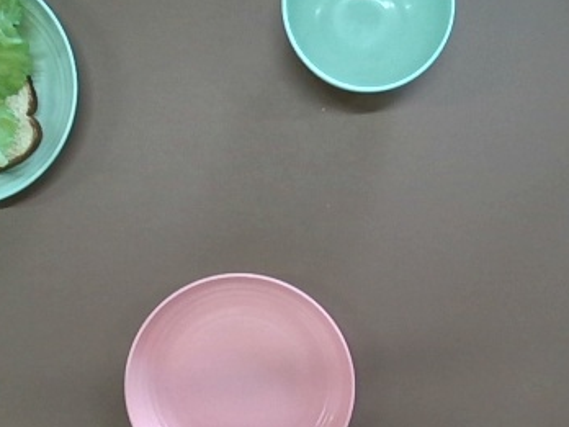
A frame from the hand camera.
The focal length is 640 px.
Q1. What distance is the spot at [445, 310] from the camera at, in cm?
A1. Maybe 55.8 cm.

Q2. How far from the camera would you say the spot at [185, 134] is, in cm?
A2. It's 55.8 cm away.

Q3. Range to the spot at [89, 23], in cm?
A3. It's 55.8 cm away.

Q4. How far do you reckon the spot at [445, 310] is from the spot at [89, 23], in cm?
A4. That's roughly 39.6 cm.

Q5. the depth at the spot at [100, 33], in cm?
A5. Its depth is about 55.9 cm.

